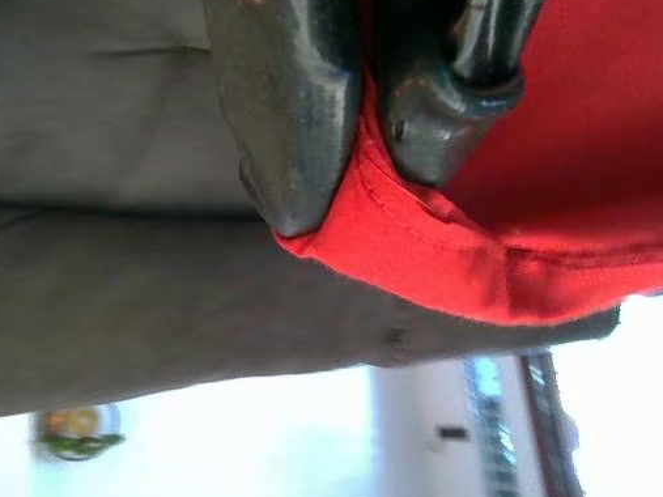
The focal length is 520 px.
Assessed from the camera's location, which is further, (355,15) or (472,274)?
(472,274)

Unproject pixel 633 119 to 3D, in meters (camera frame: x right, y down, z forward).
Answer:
(0.059, -0.025, 0.101)

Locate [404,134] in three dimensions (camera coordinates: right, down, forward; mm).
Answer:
(8, -13, 61)

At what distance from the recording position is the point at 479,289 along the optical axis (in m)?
0.082

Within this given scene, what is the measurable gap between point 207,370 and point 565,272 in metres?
0.661

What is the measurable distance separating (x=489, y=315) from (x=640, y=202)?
0.113 feet

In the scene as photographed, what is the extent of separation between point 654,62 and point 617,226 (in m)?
0.038

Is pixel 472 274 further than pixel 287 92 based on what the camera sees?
Yes

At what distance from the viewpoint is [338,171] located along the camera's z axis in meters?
0.066

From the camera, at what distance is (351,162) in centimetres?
6.5

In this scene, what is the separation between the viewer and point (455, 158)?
64 millimetres

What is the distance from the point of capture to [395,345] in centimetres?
84.3

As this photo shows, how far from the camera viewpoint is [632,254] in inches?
3.27

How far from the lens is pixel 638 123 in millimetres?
101

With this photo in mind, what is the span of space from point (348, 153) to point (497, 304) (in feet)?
0.128

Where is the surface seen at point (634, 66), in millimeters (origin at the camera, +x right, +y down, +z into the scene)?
(59, -35, 100)

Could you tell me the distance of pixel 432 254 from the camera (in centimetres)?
7.3

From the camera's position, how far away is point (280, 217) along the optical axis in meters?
0.075

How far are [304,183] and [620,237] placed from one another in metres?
0.055
